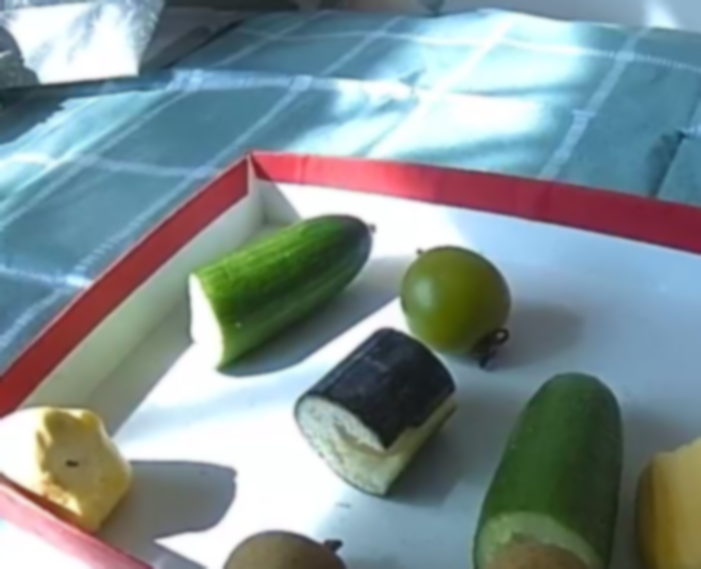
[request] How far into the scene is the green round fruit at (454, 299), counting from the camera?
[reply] 0.248 meters
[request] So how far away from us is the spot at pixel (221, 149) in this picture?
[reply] 0.443 meters
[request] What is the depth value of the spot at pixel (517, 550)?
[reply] 0.134 meters
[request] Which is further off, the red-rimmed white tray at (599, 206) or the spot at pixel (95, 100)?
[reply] the spot at pixel (95, 100)
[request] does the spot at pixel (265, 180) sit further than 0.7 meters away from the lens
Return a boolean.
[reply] false
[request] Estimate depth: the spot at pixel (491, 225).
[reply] 0.304 meters
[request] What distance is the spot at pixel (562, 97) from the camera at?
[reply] 0.438 meters
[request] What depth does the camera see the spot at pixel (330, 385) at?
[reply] 0.212 meters
